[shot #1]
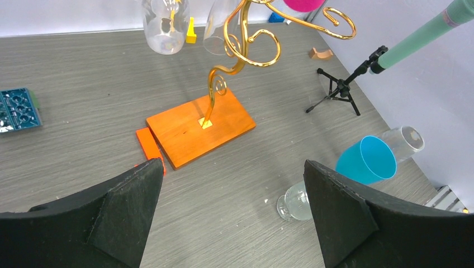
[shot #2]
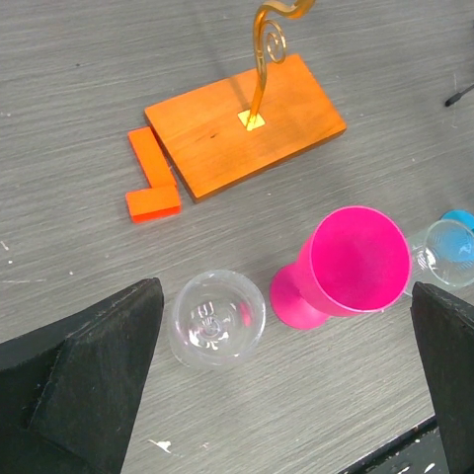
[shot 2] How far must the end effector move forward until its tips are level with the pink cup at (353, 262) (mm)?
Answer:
156
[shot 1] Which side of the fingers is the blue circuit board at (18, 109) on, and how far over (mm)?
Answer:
left 359
